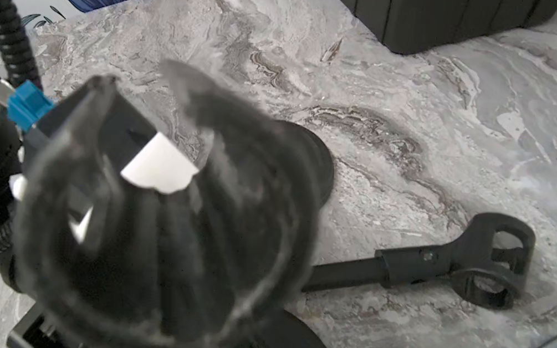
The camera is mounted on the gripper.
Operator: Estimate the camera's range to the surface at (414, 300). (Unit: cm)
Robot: 27.1 cm, roughly.
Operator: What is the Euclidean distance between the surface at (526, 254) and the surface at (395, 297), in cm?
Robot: That's roughly 7.8 cm.
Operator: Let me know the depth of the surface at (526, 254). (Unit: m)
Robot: Around 0.264 m.
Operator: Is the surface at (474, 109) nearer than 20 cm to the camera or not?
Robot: no
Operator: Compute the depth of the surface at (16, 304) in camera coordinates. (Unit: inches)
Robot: That's 9.5 in.
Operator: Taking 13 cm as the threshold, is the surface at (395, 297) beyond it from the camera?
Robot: yes
